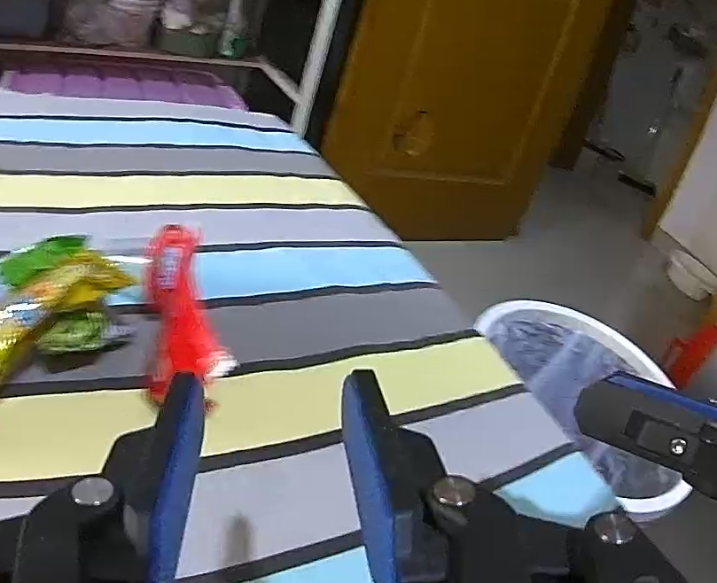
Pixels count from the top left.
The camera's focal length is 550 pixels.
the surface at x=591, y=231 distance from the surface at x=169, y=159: 219.2 cm.
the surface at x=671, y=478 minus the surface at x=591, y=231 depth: -185.0 cm.
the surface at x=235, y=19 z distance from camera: 112.6 cm.
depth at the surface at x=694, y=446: 13.6 cm.
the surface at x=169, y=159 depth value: 41.8 cm.
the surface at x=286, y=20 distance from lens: 120.6 cm.
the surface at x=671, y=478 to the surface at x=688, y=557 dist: 51.6 cm.
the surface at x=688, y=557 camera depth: 71.5 cm.
